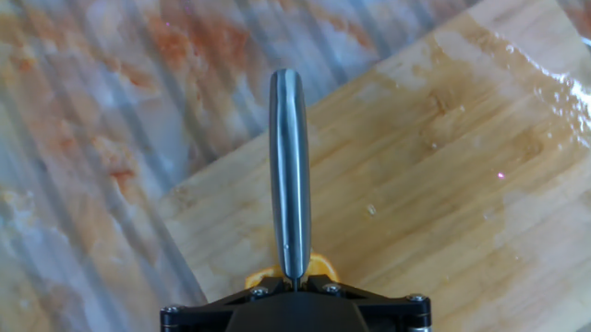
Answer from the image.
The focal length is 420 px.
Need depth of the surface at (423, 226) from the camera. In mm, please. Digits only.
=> 304
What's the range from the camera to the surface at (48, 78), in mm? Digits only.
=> 332
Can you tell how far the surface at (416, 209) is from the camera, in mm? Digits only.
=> 305
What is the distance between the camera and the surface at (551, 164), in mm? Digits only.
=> 306
